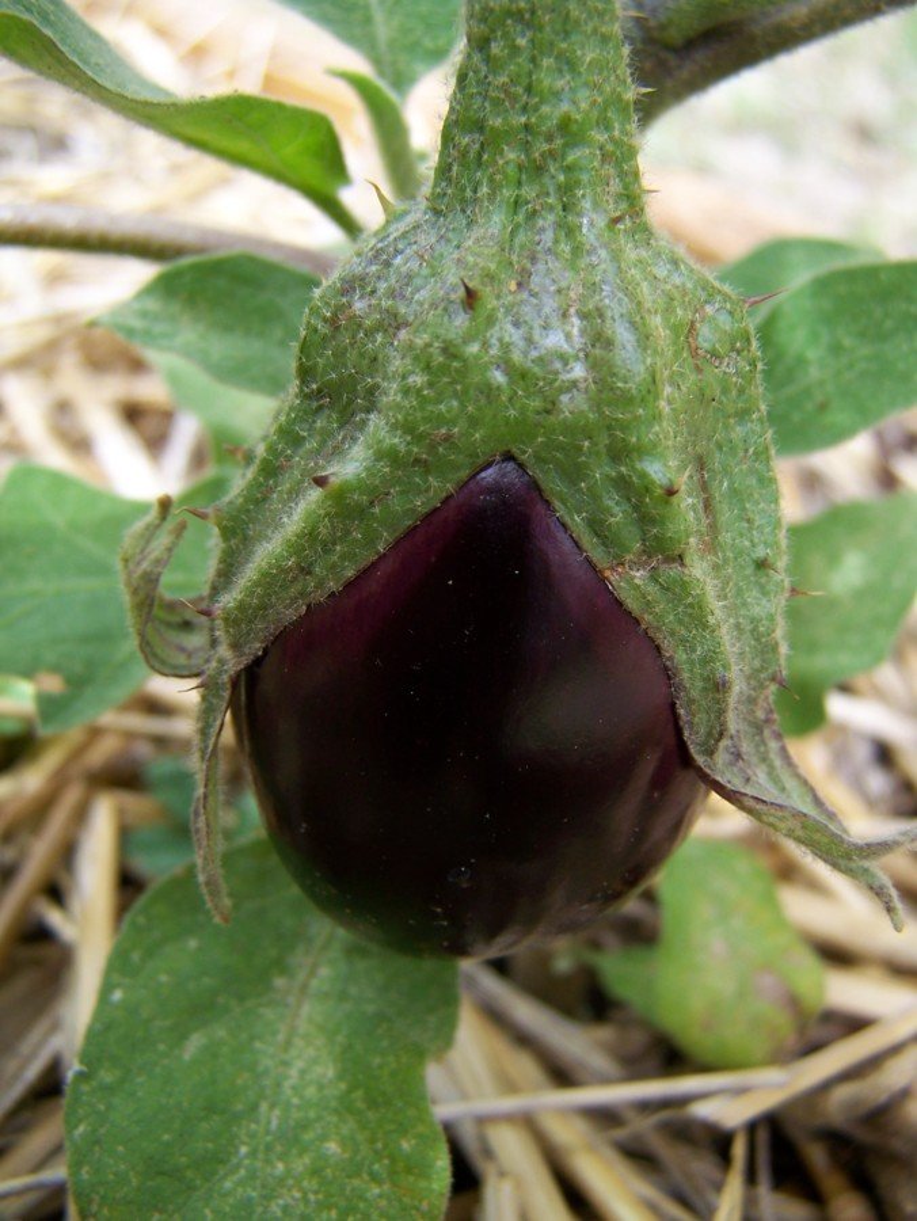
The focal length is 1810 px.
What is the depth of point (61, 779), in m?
0.313
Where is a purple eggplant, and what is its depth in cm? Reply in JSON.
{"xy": [470, 735], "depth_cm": 19.3}
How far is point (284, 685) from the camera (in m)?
0.198
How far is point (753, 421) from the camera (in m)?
0.207
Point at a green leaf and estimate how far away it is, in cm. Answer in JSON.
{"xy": [719, 962], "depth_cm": 27.0}
